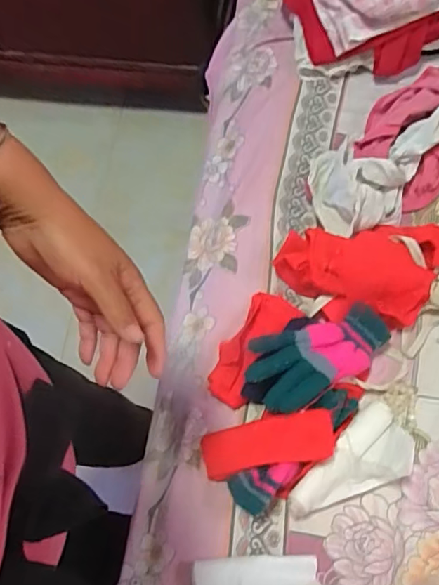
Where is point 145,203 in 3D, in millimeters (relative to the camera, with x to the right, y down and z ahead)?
(-183, -226, 1537)

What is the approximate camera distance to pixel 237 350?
2.200 ft

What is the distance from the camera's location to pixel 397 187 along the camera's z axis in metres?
0.76

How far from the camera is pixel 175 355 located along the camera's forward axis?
0.73 m

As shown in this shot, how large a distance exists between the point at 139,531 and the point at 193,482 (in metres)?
0.09

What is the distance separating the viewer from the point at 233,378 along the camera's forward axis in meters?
0.66

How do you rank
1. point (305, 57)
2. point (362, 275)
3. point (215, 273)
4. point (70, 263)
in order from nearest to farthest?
1. point (70, 263)
2. point (362, 275)
3. point (215, 273)
4. point (305, 57)

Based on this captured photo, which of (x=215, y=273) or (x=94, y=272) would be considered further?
(x=215, y=273)

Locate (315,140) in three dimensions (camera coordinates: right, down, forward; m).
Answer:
(0.154, -0.225, 0.841)

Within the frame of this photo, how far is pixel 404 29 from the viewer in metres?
0.82

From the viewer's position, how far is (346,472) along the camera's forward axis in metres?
0.60

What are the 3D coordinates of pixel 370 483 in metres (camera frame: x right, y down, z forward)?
(0.189, 0.237, 0.600)

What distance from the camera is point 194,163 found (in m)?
1.52

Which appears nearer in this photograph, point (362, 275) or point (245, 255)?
point (362, 275)

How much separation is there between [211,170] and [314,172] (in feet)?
0.55

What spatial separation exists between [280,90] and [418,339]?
45.3cm

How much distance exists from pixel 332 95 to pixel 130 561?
0.75 m

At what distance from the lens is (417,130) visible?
0.76m

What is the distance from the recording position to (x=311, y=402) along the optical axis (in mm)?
619

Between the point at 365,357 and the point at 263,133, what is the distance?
15.48 inches

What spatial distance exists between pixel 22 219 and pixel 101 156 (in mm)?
1226

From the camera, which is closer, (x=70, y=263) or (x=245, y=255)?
(x=70, y=263)

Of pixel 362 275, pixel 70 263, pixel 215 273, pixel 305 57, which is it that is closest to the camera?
pixel 70 263
